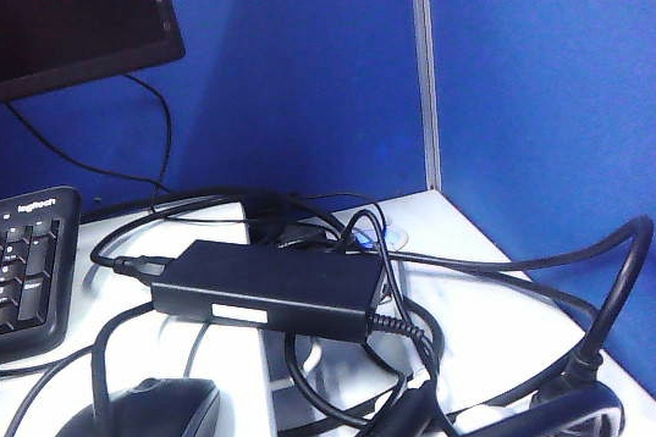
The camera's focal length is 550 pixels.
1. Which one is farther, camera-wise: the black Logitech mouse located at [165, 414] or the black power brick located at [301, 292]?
The black power brick.
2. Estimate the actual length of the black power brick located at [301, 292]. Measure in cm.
13.0 cm.
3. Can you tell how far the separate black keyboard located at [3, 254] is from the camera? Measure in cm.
38.9 cm.
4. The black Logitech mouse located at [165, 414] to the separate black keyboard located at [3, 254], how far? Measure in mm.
233 mm.
